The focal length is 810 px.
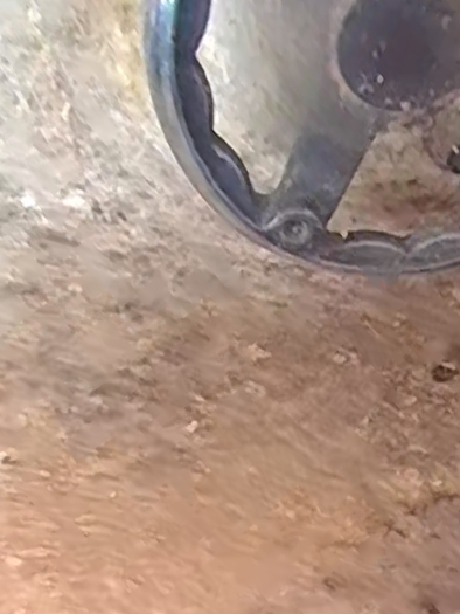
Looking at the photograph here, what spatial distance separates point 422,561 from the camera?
20.62 inches

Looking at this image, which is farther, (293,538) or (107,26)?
(293,538)

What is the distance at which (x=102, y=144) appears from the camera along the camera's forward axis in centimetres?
35.3

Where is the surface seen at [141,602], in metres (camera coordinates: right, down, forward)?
(-0.062, 0.208, 0.555)

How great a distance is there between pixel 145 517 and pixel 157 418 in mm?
87

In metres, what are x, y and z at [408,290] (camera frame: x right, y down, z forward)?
(0.087, -0.008, 0.387)

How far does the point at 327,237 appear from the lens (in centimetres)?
30.9

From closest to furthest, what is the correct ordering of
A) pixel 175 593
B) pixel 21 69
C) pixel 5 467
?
1. pixel 21 69
2. pixel 5 467
3. pixel 175 593

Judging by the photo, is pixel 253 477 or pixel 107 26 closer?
pixel 107 26

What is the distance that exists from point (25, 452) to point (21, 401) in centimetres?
3.9

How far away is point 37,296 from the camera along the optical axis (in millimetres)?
396

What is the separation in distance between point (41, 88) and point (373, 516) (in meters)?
0.31

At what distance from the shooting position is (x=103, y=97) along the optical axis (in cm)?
33.6

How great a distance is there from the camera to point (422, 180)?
0.35 metres

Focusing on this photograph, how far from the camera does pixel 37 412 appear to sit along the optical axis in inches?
17.37

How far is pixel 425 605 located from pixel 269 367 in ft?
0.85

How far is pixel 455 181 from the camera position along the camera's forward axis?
0.35 metres

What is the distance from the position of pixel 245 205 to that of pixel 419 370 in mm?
168

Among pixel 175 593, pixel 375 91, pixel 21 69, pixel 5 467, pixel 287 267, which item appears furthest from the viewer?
pixel 175 593

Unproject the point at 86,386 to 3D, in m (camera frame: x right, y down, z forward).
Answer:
(-0.074, 0.043, 0.433)

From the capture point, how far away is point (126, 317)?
0.41 m
